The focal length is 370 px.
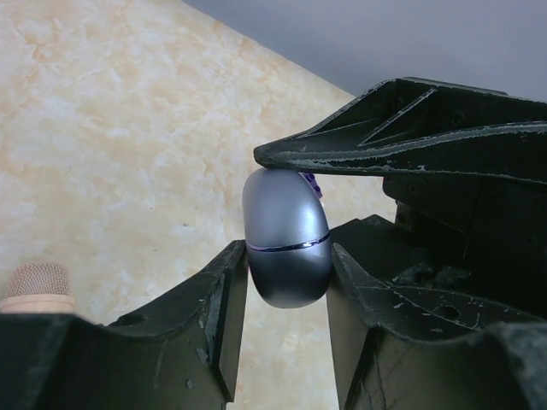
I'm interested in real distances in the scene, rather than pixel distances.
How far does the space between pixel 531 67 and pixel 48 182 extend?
2.531 ft

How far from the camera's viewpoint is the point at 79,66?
1.462ft

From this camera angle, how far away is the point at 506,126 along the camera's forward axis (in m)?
0.12

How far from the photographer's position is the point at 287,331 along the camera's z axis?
396 millimetres

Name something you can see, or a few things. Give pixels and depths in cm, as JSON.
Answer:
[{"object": "case", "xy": [289, 248], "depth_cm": 11.2}]

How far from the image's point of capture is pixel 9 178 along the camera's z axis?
13.79 inches

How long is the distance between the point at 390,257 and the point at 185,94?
1.357ft

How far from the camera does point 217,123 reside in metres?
0.50

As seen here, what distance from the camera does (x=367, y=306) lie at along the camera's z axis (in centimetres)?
8.5

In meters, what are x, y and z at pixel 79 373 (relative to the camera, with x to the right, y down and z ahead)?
(-0.019, 0.017, 0.037)

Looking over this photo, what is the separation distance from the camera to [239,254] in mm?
128

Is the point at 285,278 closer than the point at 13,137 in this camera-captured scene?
Yes

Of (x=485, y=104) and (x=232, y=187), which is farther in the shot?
(x=232, y=187)

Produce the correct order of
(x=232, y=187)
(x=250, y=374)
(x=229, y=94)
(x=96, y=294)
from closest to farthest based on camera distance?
(x=96, y=294), (x=250, y=374), (x=232, y=187), (x=229, y=94)

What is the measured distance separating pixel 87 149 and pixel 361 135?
345mm

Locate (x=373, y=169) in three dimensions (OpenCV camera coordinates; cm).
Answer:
(3.5, -1.2, 12.8)

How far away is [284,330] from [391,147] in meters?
0.31

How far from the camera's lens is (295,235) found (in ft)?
0.37
